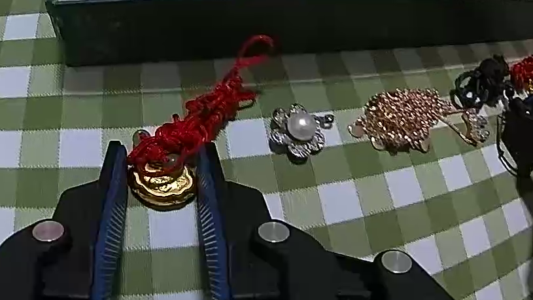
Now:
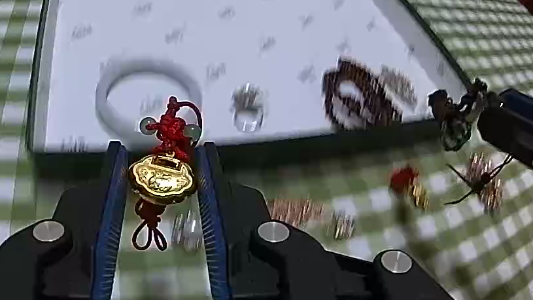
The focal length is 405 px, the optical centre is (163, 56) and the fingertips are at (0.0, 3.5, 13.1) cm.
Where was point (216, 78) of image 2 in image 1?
out of view
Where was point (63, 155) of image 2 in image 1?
[104, 11]
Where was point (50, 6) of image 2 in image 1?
out of view
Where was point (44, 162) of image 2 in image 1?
[75, 28]
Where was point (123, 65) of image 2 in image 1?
out of view
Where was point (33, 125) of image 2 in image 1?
out of view
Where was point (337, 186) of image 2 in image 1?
[458, 75]
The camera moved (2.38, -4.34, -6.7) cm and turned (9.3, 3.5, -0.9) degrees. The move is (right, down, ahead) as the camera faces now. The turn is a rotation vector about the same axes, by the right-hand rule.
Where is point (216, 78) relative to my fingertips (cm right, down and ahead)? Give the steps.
In image 1: out of view, so can't triangulate
Estimated depth: about 28.8 cm
Right of the camera = (x - centre x) * depth / focal length = (216 - 163) * 28.8 / 405 = 3.8 cm
Down from the camera = (y - centre y) * depth / focal length = (78 - 56) * 28.8 / 405 = 1.6 cm
From the fingertips = (right, down, depth) - fingertips = (3.8, 1.6, 28.8) - (0.0, 3.5, 13.1) = (3.8, -1.9, 15.7) cm
Between the fingers? no
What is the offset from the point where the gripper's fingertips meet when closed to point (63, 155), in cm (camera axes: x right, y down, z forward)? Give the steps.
In image 1: (104, 11)
Lens distortion: small
With the camera's turn undone = (104, 11) rotated by (-9.3, -3.5, 0.9) degrees = (79, 76)
Parallax in y = 76 - 155 = -79 px
Pixels from centre = 76 - 56 = 20 px
Depth = (focal length * move down - pixels from centre * move ahead) / parallax = (405 * (-4.34) - 20 * (-6.7)) / (-79) = (-1757.7 - (-134)) / (-79) = -1623.7 / (-79) = 20.6 cm
Right of the camera: about -5.3 cm
Down from the camera: about 5.3 cm
From the fingertips = (right, down, depth) - fingertips = (-5.3, 5.3, 20.6) - (0.0, 3.5, 13.1) = (-5.3, 1.8, 7.5) cm
Between the fingers? no
